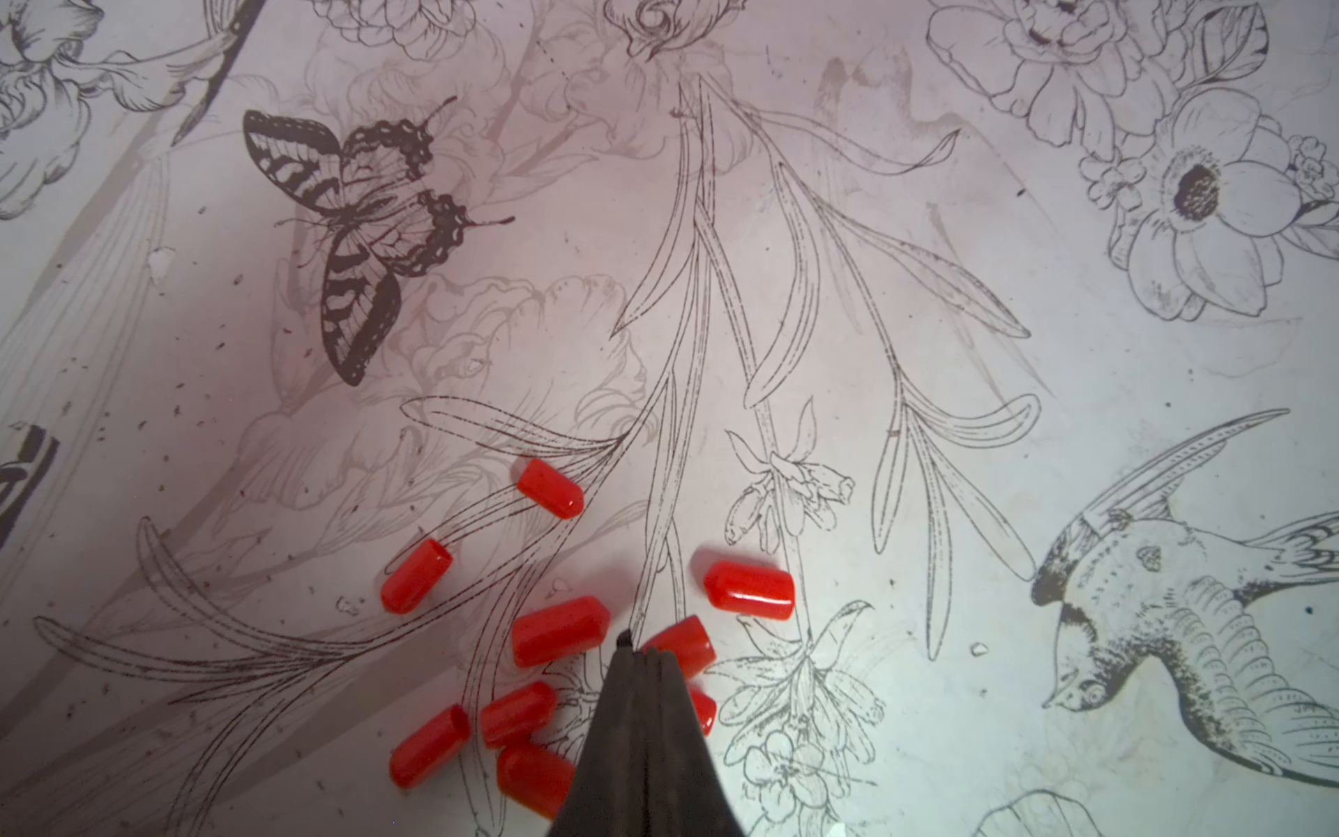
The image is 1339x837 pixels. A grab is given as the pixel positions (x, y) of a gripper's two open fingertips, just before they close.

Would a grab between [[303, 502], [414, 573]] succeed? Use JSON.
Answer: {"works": false, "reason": "finger_hits_object"}

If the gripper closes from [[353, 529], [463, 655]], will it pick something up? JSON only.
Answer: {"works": true}

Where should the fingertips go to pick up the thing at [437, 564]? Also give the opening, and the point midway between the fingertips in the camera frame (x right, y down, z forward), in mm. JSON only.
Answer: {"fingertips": [[377, 533], [464, 622]], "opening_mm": 32, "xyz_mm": [-59, 41, 122]}

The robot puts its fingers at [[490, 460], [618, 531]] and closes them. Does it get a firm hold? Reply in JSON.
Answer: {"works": true}

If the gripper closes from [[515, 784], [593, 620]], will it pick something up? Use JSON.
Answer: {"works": false, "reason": "misses"}

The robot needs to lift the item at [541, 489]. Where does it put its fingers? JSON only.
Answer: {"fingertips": [[524, 547], [587, 437]]}

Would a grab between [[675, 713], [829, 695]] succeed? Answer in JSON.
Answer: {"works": false, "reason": "misses"}

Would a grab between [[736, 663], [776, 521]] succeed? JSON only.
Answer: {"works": true}

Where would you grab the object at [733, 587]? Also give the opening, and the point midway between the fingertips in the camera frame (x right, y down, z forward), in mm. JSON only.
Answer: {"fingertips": [[741, 661], [748, 520]], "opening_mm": 34, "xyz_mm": [27, 45, 127]}

